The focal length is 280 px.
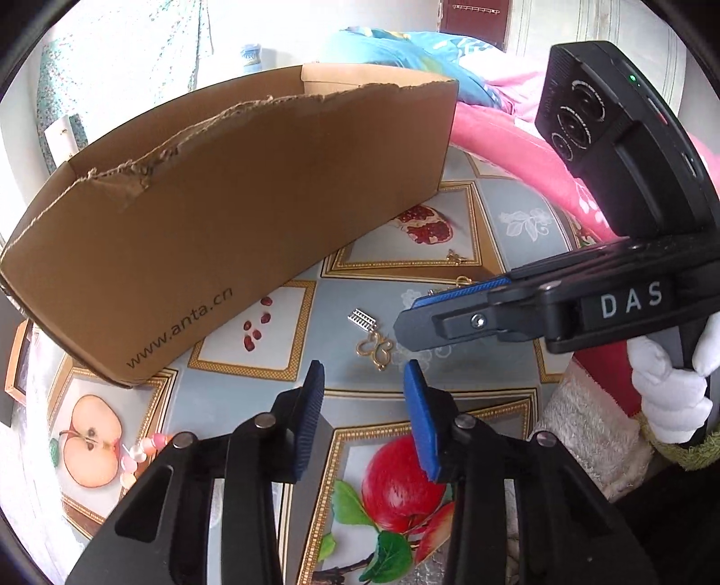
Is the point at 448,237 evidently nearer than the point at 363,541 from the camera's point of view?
No

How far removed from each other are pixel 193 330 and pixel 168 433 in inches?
2.40

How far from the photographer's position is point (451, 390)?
133mm

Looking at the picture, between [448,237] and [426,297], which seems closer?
[426,297]

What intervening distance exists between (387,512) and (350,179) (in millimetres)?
177

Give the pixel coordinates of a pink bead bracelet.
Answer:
(140, 450)

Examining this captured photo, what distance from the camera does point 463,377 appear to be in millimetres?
138

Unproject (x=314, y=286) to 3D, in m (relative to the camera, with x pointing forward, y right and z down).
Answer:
(0.173, -0.029, -0.010)

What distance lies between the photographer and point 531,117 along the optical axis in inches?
15.39

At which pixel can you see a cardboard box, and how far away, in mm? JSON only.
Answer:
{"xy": [234, 216], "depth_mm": 114}

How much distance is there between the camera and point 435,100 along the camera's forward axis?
15.2 centimetres

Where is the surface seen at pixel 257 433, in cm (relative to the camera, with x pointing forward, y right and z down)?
(7.1, -3.0, 3.8)

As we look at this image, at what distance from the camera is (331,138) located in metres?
0.122

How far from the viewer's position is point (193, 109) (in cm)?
20.0

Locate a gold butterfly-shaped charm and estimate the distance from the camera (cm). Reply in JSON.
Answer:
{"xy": [375, 350], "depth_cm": 14.7}

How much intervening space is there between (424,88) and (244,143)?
12.5 cm

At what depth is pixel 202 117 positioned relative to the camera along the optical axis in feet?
0.706

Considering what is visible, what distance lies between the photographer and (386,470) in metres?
0.109

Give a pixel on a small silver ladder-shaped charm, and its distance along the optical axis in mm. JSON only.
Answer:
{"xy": [362, 320], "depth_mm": 158}

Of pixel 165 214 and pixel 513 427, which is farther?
pixel 513 427

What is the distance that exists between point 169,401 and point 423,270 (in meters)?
0.180
